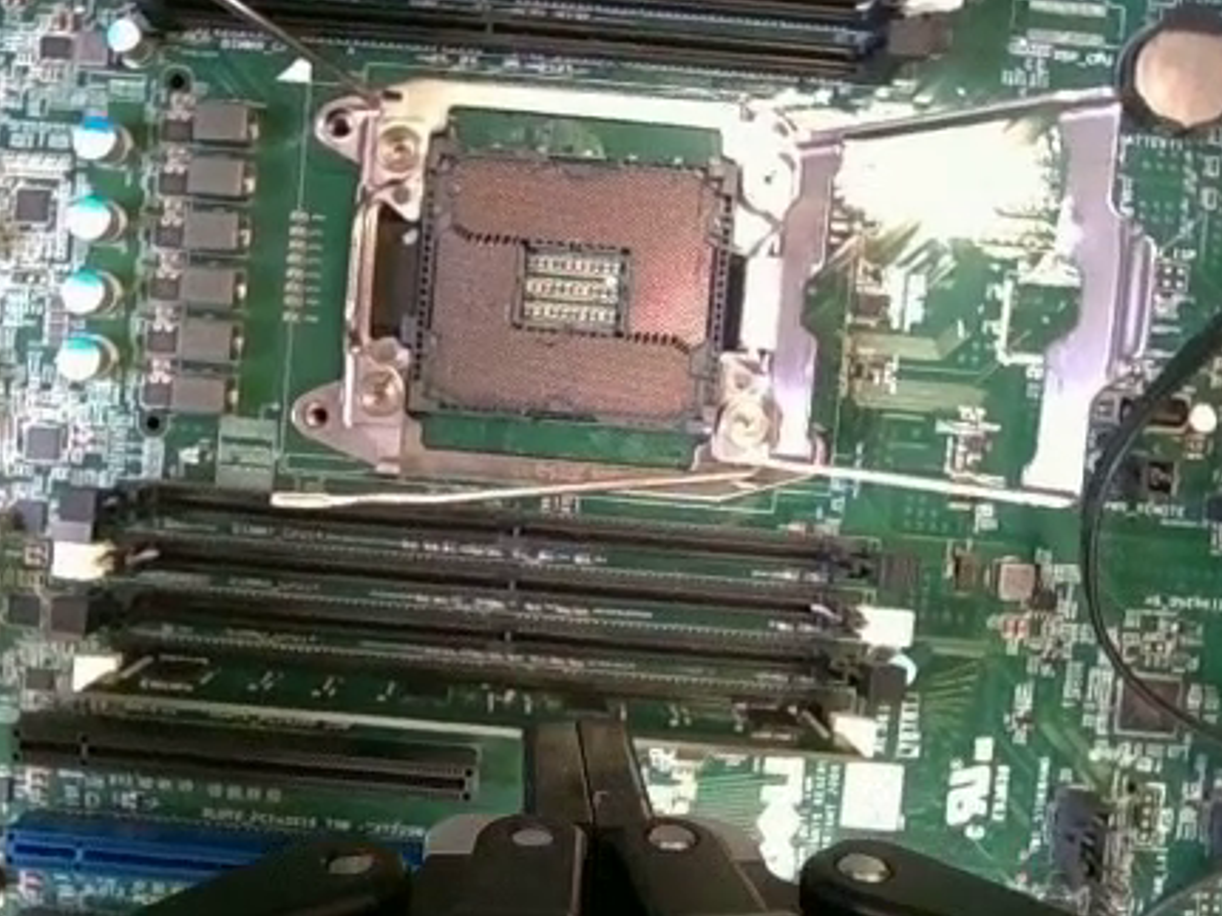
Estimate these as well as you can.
Versus the coin battery at pixel [1183, 66], is the bare processor socket at pixel [551, 287] further right or further left in the image? Answer: left
Which direction on screen, down or up, brings the bare processor socket at pixel [551, 287] to the coin battery at pixel [1183, 66]? Answer: up
In the robot's view, is the bare processor socket at pixel [551, 287] narrower than 4 centimeters? (yes/no) Answer: no
